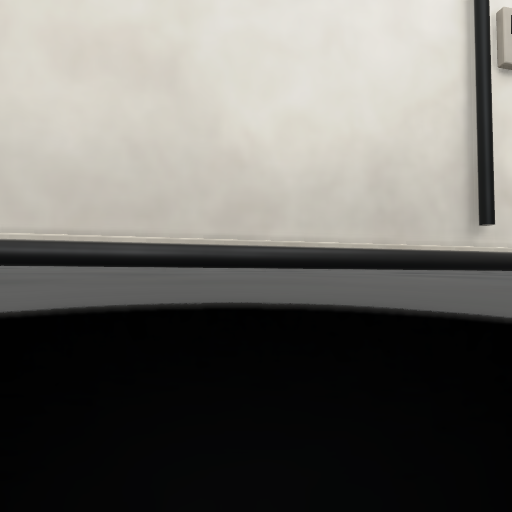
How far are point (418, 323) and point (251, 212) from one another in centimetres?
114.8

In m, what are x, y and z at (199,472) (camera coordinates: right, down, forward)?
(-0.014, 0.055, 0.072)

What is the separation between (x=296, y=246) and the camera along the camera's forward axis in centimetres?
125.0

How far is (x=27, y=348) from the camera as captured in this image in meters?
0.18

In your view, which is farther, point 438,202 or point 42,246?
point 438,202

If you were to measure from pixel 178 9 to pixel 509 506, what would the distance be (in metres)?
1.83

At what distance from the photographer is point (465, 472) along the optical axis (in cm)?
7.3

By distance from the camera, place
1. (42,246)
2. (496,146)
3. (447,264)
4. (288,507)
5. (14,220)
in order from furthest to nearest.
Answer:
(496,146), (447,264), (14,220), (42,246), (288,507)

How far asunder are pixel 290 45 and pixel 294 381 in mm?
1751

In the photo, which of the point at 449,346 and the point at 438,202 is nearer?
the point at 449,346

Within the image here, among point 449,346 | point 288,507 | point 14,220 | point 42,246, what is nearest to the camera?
point 288,507

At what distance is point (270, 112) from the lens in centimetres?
141.1

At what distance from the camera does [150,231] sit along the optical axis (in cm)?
127.9

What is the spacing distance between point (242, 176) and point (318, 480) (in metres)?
1.38

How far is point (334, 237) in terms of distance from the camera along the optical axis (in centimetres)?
145.0

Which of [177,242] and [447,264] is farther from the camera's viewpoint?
[447,264]

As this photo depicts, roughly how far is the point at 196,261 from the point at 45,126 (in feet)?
2.93

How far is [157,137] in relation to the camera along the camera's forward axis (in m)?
1.30

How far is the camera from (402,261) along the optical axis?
51.15 inches

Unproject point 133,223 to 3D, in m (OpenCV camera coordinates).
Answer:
(-0.553, -0.147, 1.266)

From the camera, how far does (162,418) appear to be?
0.318 ft

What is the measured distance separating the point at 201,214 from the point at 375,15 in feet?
4.84

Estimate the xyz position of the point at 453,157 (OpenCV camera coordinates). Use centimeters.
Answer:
(113.5, -56.6, 161.1)
